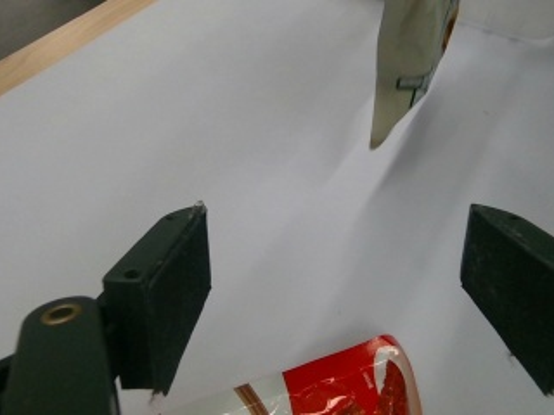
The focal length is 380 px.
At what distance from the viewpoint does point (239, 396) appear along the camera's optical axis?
6.81 inches

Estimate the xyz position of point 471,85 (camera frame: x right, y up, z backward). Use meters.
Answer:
(0.159, 0.100, -0.298)

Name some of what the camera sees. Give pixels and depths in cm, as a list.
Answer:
- red pouch (336, 388): 16.6 cm

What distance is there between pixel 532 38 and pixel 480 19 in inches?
1.89

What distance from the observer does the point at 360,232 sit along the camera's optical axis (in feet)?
0.752

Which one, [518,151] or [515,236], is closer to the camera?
[515,236]

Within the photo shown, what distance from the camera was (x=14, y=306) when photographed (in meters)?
0.220

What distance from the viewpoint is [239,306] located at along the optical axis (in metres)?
0.209

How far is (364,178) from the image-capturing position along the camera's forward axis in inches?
9.91

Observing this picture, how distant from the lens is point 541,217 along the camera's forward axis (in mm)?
225

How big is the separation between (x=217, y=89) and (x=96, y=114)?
0.324ft

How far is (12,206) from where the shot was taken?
261mm

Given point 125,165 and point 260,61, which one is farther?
point 260,61

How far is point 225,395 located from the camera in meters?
0.174

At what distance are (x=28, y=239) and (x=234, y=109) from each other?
167 mm

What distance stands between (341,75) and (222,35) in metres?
0.127

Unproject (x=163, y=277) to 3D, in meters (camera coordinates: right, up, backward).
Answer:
(-0.022, -0.014, -0.074)

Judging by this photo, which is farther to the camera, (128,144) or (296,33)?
(296,33)
